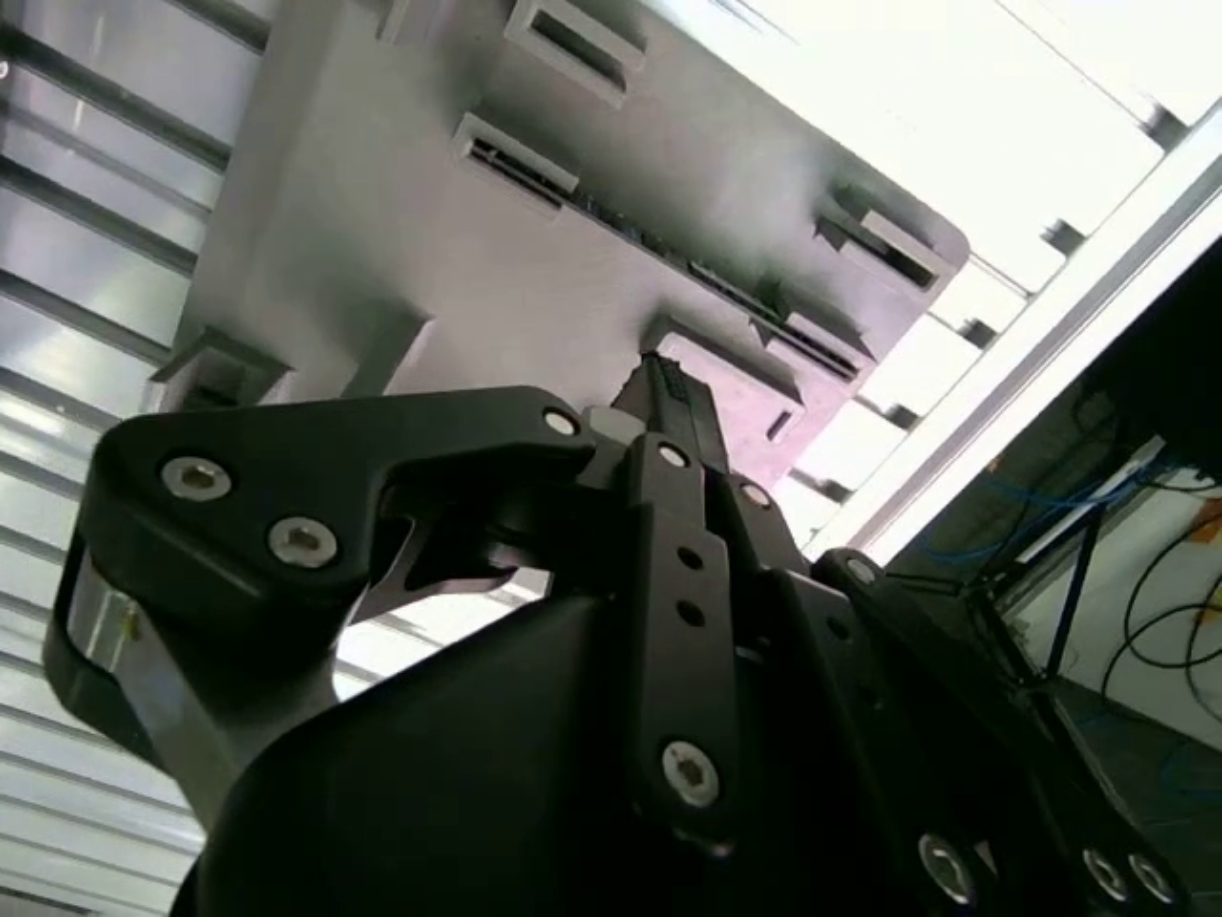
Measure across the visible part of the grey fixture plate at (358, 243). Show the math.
Physical size ≈ 21.9 cm
Edges: (234, 159), (943, 286)
Apparent size = sqrt((943 - 234)^2 + (286 - 159)^2) = 720 px
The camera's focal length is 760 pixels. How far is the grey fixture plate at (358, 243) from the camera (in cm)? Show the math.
Depth = focal length * physical size / apparent size = 760 * 21.9 / 720 = 23.1 cm
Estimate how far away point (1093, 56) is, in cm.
21.8
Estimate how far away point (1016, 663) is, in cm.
111.5
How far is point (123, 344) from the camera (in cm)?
27.1
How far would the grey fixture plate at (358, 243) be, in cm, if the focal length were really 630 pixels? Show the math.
Depth = focal length * physical size / apparent size = 630 * 21.9 / 720 = 19.2 cm
